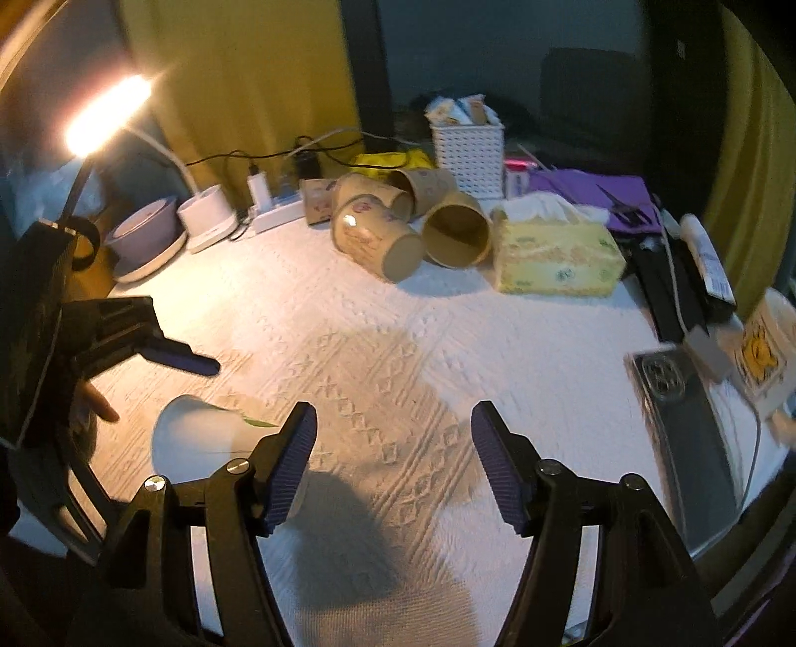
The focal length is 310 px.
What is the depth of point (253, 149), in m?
0.419
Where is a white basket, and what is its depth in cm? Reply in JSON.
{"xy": [471, 151], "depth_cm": 37.4}
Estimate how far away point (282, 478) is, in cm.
7.7
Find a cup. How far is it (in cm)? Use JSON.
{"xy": [366, 230], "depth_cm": 28.3}
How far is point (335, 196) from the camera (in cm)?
38.1
